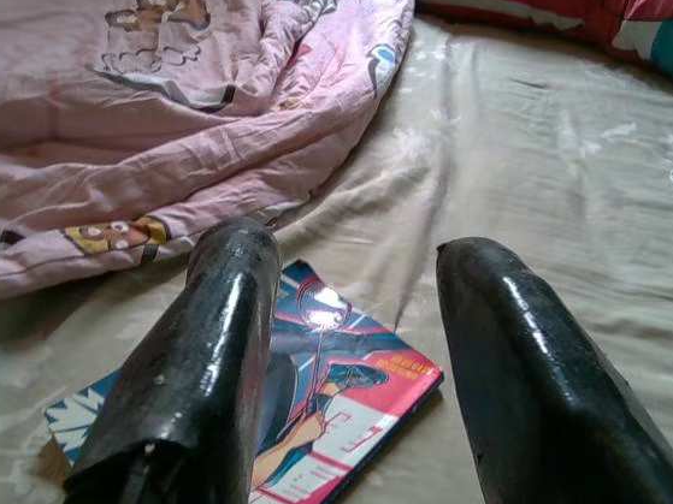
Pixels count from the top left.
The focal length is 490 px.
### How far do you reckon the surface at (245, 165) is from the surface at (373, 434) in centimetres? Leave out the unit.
26.7

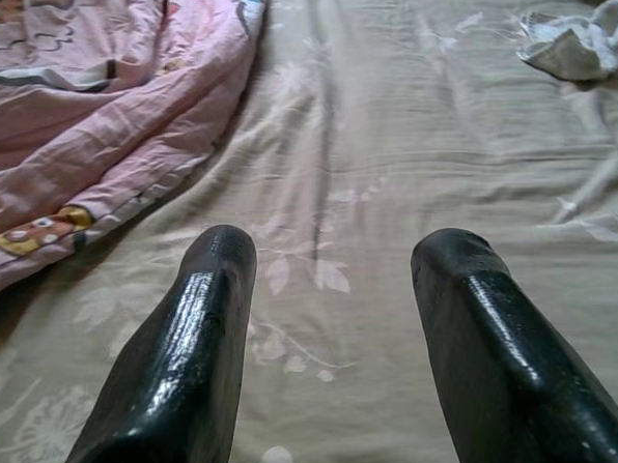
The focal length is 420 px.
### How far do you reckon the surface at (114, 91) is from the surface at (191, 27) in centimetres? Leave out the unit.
20.6

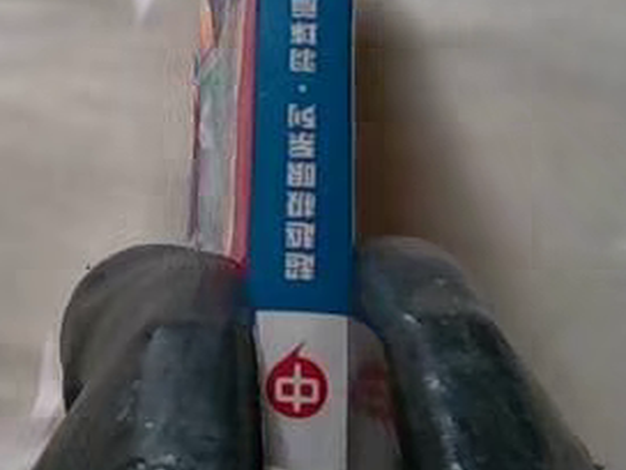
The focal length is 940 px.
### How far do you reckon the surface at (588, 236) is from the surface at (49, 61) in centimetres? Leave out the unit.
15.9

